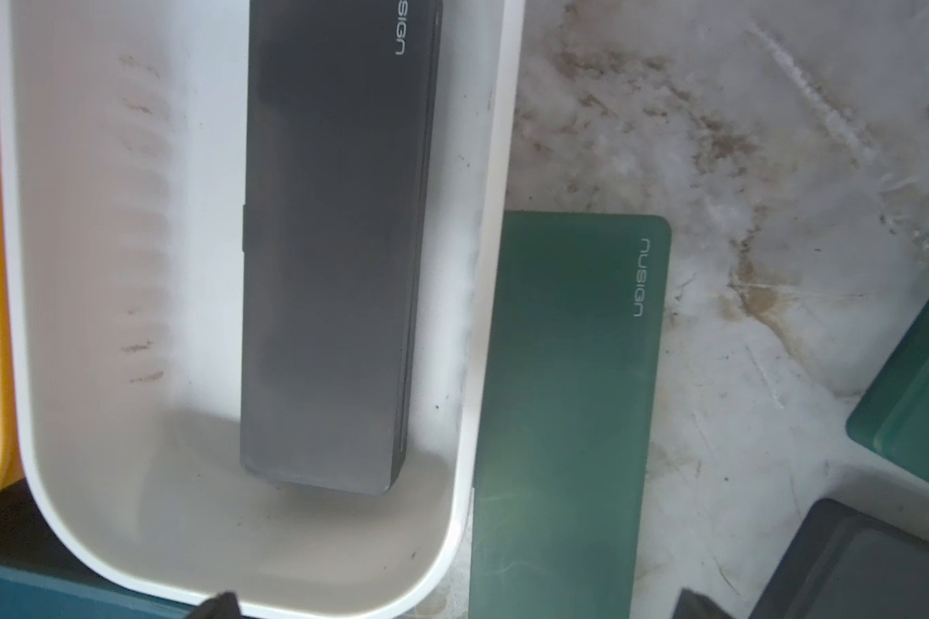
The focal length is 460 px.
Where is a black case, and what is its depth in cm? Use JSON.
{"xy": [342, 11], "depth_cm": 16.5}
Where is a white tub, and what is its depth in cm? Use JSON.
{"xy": [120, 31], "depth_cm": 17.6}
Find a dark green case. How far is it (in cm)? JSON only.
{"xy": [584, 267], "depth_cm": 17.3}
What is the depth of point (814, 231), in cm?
18.7
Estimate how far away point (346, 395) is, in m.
0.19
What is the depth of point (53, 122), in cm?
15.8
